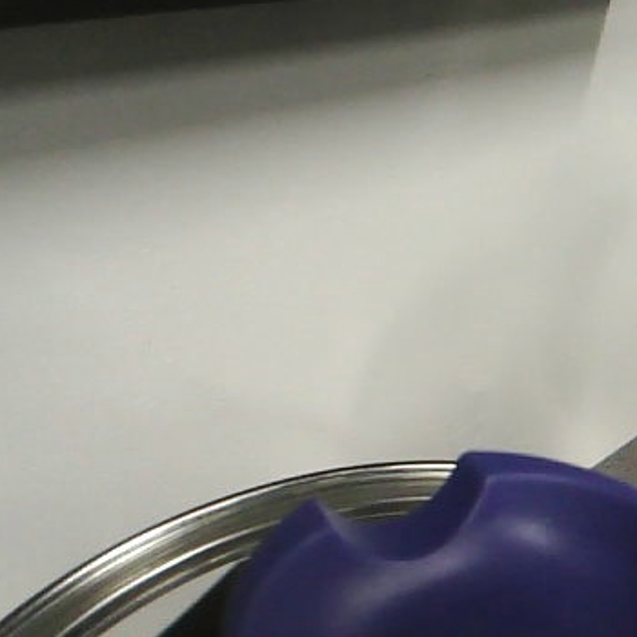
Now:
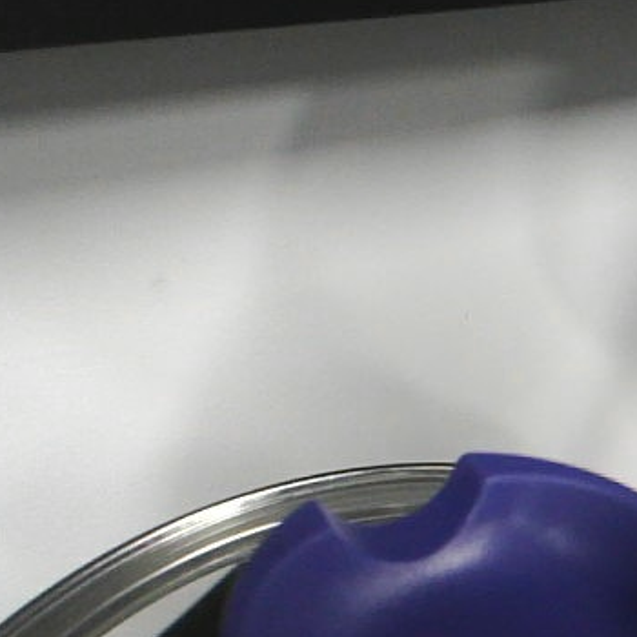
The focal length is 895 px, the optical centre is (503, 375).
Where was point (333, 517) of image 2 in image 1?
on the gripper
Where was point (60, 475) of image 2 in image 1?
out of view
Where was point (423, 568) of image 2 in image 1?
moved
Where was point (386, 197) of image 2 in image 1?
[25, 222]
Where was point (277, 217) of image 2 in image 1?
out of view
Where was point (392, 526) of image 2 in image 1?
on the gripper
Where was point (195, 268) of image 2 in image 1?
out of view
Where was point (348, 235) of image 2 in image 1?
out of view
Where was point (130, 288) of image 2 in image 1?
out of view
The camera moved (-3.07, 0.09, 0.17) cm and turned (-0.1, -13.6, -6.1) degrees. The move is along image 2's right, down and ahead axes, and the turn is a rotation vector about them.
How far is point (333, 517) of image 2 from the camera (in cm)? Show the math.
Match in image 1: it moves with the camera, so can't triangulate
Depth ≈ 11.1 cm
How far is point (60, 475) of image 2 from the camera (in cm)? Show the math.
Match in image 1: out of view, so can't triangulate
Depth ≈ 26.5 cm
